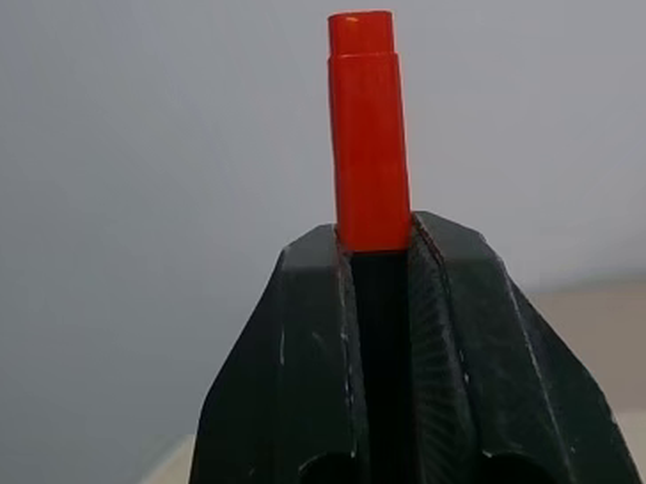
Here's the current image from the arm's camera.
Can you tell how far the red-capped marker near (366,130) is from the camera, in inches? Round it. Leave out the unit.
4
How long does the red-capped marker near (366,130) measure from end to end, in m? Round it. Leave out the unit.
0.03
